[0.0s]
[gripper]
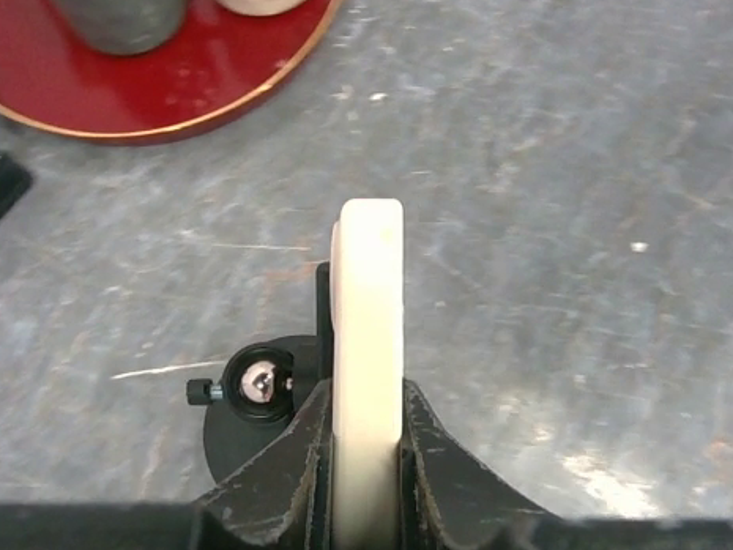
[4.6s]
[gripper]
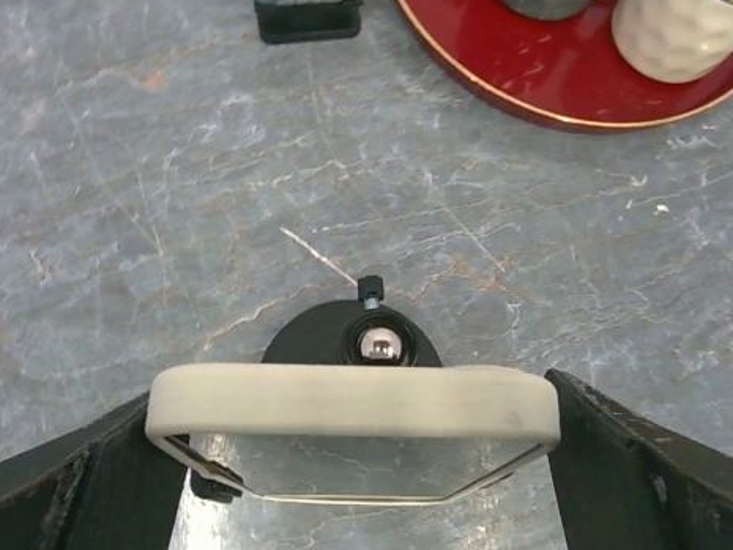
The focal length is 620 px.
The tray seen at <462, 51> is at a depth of 17.1 in.
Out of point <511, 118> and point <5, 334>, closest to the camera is point <5, 334>.
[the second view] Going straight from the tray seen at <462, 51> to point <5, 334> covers 13.5 in.
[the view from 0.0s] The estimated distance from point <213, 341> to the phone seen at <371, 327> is 11.3 in.
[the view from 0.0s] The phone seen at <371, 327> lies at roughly 4.6 in from the camera.
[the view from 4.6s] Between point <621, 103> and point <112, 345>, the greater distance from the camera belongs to point <621, 103>.
